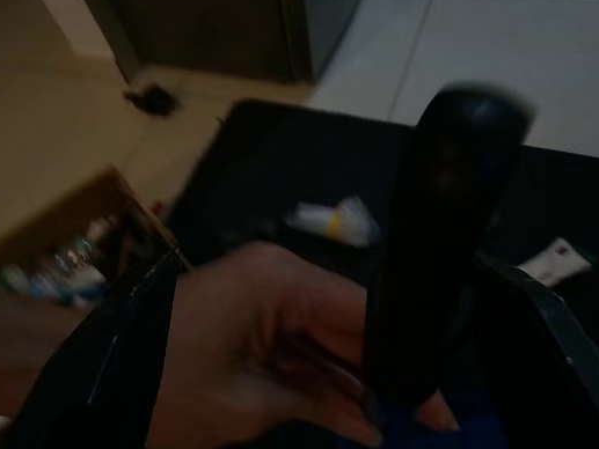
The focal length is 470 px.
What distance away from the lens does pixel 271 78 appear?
1064 millimetres

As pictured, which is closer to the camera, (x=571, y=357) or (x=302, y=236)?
(x=571, y=357)

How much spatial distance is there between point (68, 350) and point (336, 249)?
763 mm

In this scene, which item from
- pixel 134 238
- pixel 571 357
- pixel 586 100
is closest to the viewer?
pixel 571 357

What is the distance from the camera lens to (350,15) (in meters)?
1.162

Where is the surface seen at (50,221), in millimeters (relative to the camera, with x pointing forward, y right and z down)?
(768, -420, -5)

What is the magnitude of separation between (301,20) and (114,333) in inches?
35.98

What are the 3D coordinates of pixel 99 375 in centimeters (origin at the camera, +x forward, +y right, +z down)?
(6.9, -3.0, 2.3)

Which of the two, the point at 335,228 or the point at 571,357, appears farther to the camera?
the point at 335,228

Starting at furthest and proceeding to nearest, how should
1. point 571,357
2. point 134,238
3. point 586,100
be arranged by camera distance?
point 586,100 > point 134,238 > point 571,357

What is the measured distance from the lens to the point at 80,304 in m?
0.742

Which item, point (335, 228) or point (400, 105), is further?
point (400, 105)

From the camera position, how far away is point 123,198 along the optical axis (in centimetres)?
81.3

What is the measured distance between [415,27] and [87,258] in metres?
0.914

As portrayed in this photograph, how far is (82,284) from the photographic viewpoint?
2.484 feet

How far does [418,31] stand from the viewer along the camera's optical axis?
1.116 m

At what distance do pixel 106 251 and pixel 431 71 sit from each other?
0.785m

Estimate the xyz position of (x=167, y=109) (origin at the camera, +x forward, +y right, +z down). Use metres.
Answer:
(1.079, -0.312, -0.273)

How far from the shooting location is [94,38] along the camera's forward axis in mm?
1072

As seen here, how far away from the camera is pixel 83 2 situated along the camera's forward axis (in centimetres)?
98.3

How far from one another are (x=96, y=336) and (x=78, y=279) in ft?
2.508

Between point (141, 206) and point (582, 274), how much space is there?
73.4 cm

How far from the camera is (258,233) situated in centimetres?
83.3
